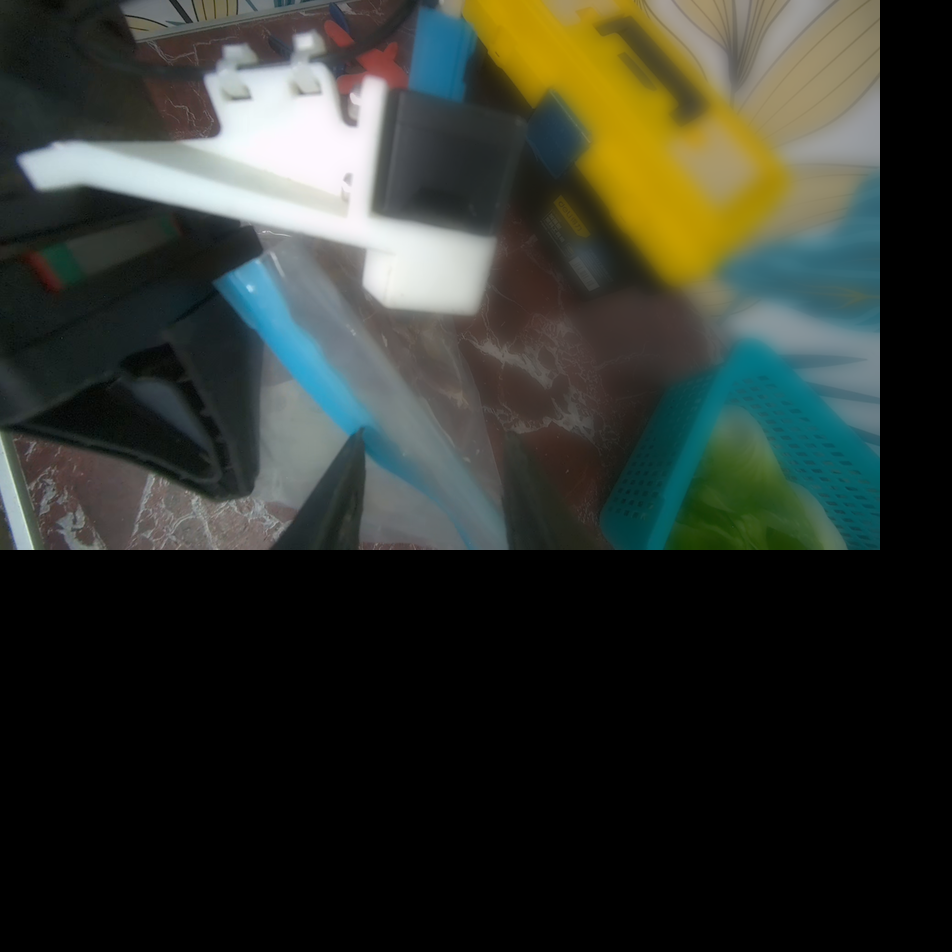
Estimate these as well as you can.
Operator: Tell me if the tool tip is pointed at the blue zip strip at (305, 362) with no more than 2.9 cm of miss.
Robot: No
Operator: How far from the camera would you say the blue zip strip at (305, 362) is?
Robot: ~8.2 cm
